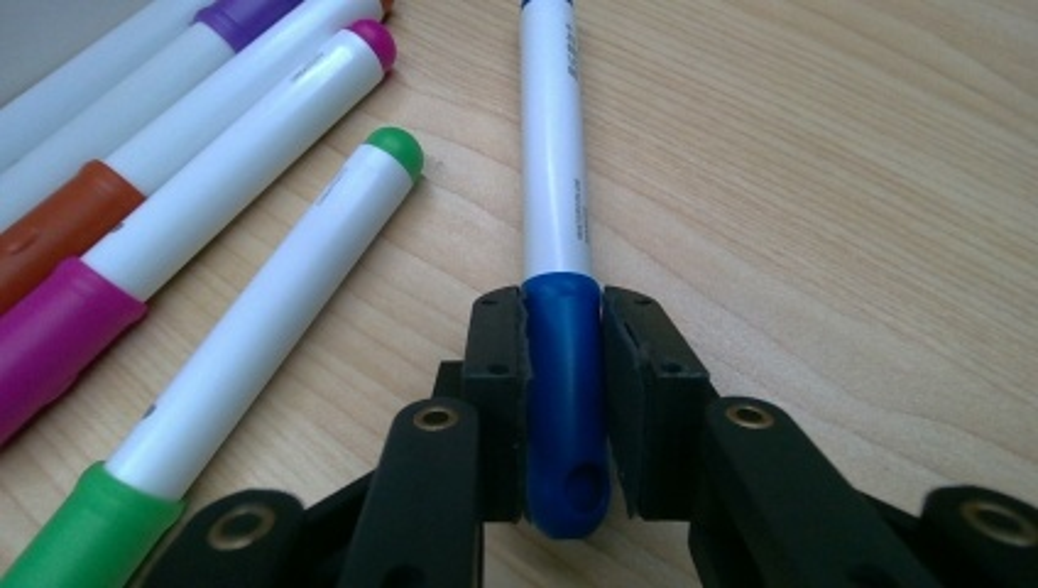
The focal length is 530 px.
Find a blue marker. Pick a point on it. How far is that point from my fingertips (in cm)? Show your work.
Where the fingertips would meet: at (560, 325), depth ≈ 11.2 cm
Blue marker: at (566, 459), depth ≈ 8.0 cm
Ahead = object depth - fingertip depth = 8.0 - 11.2 = -3.2 cm
Right of the fingertips ≈ -0.2 cm
Down from the fingertips ≈ 1.8 cm
Distance = sqrt(ahead^2 + right^2 + down^2) = sqrt((-3.2)^2 + (-0.2)^2 + 1.8^2) = 3.7 cm
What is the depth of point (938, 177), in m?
0.133
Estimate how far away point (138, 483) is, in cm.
9.2
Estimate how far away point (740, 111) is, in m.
0.142
